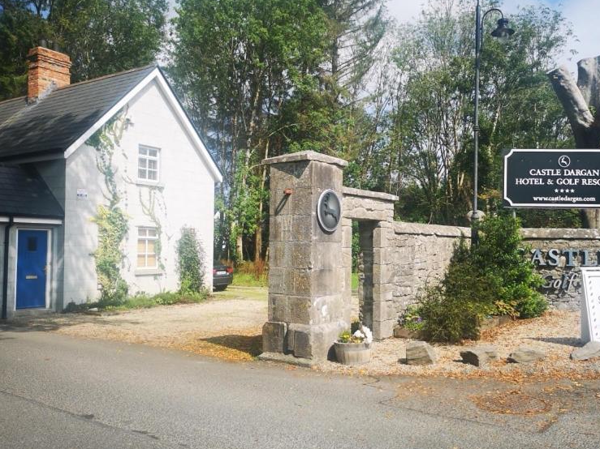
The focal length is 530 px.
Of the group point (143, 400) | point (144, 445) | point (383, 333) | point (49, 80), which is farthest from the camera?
point (49, 80)

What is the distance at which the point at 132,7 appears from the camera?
3353cm

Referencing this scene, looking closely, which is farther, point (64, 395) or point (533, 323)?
point (533, 323)

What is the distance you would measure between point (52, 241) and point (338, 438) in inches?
494

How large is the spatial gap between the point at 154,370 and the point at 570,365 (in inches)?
243

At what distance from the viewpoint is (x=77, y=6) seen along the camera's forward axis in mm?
32359

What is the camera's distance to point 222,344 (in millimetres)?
10224

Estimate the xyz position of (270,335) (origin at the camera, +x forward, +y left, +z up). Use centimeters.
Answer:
(882, 48, -185)

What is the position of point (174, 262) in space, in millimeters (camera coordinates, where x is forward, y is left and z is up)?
(18599, 4342, -1342)

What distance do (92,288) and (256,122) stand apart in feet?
57.8

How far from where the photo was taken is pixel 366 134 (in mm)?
31294

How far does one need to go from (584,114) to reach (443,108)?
16162 mm

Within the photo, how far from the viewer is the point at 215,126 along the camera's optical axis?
1290 inches

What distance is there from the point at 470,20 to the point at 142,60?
19.2m

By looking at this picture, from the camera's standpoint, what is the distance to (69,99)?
18.5 m

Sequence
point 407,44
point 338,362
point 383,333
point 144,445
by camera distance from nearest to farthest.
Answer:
1. point 144,445
2. point 338,362
3. point 383,333
4. point 407,44

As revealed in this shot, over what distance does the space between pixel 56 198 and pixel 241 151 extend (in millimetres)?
14443

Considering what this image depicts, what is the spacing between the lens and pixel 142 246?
17.7 m

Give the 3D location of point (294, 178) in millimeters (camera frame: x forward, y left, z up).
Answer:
(8833, 93, 756)

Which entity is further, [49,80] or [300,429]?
[49,80]

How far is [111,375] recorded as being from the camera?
759 cm

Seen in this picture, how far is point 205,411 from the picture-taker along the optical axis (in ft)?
19.3

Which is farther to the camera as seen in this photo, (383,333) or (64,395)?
(383,333)
